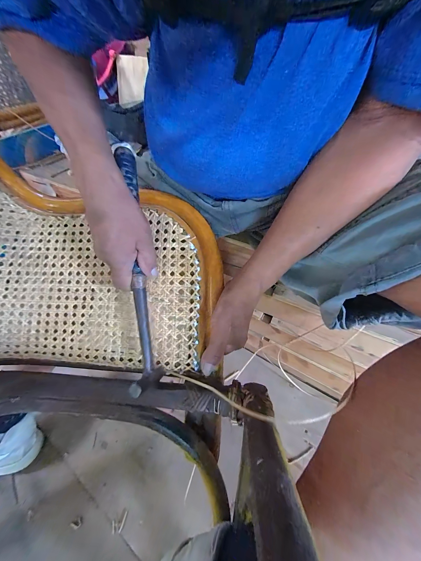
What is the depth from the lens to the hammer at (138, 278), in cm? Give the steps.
Opposite edges: (130, 147), (148, 389)
Real size across the line of sight ≈ 31.2 cm
Apparent size = √((148 − 130)² + (389 − 147)²) = 243 px
Focal length ≈ 210 px
Distance = focal length × real size / apparent size = 210 × 31.2 / 243 = 27.0 cm
